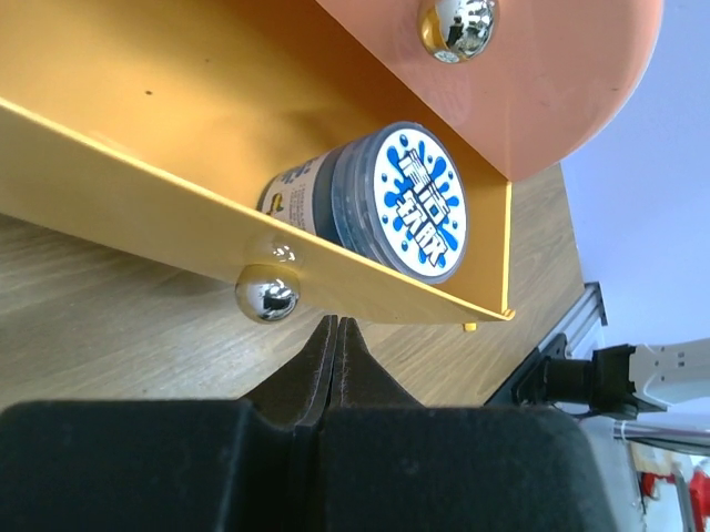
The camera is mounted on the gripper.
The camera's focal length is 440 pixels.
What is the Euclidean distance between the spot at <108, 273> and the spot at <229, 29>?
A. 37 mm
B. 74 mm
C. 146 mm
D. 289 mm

C

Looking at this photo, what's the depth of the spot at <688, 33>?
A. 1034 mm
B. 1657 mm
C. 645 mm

C

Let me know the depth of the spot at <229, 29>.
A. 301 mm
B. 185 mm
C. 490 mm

B

